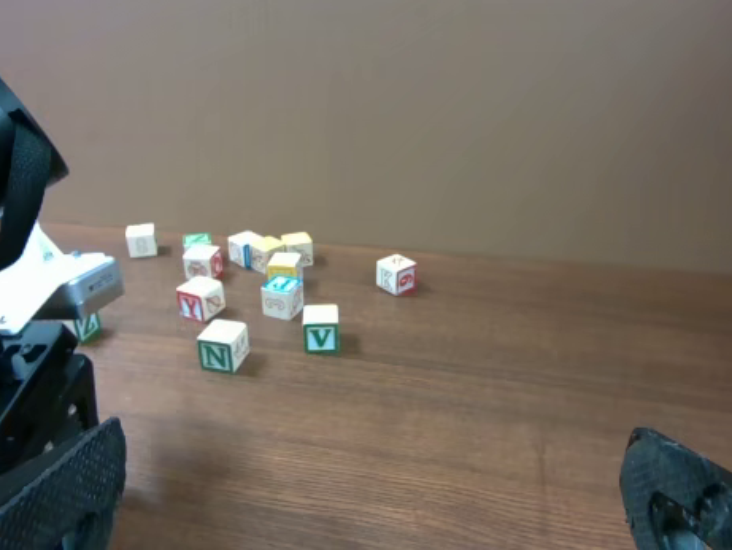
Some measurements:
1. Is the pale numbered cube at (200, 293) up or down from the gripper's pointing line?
Down.
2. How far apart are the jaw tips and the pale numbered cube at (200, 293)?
~41.3 cm.
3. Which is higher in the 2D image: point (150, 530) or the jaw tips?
The jaw tips.
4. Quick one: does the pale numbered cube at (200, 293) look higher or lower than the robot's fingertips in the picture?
Higher.
